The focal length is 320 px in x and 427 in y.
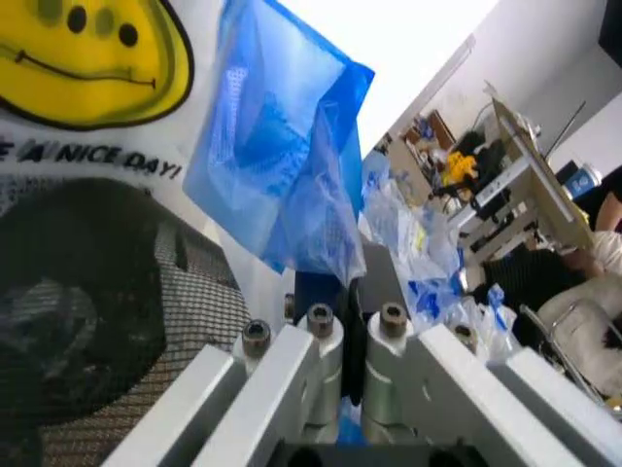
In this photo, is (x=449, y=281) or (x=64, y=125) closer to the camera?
(x=64, y=125)

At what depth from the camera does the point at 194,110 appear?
0.324 meters

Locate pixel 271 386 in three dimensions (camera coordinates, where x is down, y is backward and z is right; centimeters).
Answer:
(2.5, -6.8, -0.8)

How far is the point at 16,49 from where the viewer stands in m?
0.203

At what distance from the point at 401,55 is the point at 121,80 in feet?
1.274

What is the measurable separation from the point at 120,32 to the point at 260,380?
26.3cm

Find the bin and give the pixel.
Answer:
(145, 320)

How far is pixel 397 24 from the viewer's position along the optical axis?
0.432 m

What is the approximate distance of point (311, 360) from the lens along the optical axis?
0.080 m

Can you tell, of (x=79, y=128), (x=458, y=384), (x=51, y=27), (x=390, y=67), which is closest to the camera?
(x=458, y=384)

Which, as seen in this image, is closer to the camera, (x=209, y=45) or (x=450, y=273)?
(x=209, y=45)

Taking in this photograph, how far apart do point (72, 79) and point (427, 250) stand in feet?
3.273

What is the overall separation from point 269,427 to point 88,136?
0.303 m

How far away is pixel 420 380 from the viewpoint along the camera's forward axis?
0.077m

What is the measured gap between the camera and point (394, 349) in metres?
0.087

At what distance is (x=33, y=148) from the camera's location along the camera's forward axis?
25.4 cm

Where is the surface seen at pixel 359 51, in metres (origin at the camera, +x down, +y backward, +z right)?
(-0.188, -0.429, 0.069)

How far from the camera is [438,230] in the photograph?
1.111m
